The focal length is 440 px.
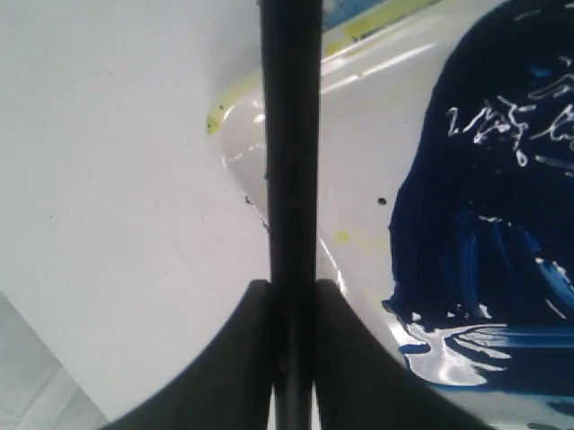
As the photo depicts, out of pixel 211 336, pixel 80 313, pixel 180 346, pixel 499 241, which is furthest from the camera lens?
pixel 80 313

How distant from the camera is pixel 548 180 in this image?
13.2 centimetres

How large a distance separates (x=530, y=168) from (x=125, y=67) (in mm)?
152

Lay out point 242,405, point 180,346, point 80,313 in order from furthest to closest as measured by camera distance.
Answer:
point 80,313, point 180,346, point 242,405

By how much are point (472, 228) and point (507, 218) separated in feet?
0.039

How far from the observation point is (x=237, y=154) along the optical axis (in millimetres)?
169

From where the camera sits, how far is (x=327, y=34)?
12.4cm

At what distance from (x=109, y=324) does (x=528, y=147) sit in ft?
1.169

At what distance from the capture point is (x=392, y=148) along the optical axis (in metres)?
0.148

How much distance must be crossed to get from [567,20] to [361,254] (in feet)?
0.365

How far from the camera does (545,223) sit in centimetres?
14.2

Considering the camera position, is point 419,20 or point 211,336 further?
point 211,336

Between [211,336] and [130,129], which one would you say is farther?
[211,336]

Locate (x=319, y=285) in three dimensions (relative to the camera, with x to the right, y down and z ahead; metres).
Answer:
(0.008, 0.018, 0.110)

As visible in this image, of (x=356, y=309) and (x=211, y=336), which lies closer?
(x=356, y=309)

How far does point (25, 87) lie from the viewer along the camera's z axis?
21.4 centimetres

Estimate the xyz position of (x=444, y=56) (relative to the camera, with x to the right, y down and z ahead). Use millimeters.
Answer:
(43, -44, 121)

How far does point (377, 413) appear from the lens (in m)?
0.064

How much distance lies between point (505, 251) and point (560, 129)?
50 millimetres

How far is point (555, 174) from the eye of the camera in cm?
13.0

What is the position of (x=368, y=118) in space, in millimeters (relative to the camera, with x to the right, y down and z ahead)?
(27, -32, 144)

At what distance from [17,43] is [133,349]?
0.282 metres

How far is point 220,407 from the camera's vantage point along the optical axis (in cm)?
6.6
